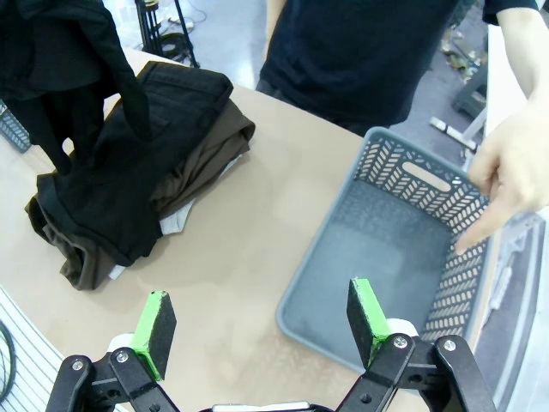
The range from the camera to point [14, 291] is 40.0 centimeters.
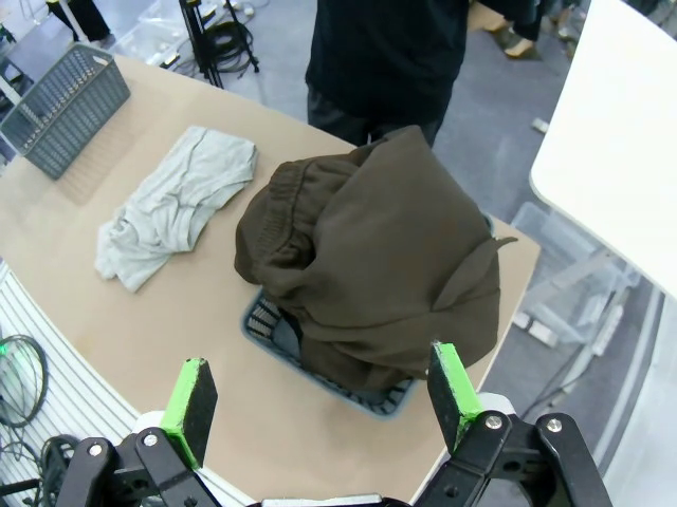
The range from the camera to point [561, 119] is 71.2 centimeters.
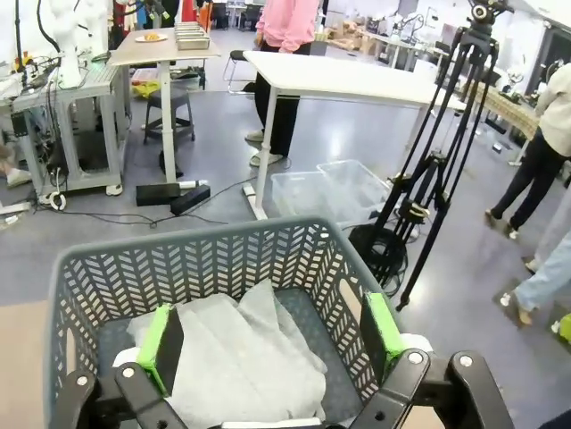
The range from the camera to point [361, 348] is 32.2 centimeters.
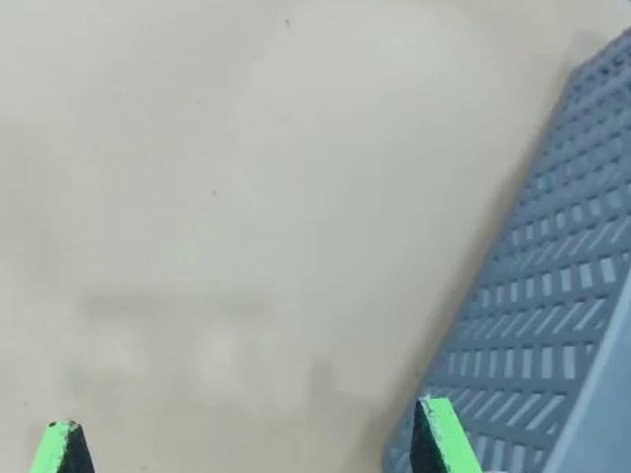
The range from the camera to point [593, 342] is 15.5 centimeters.
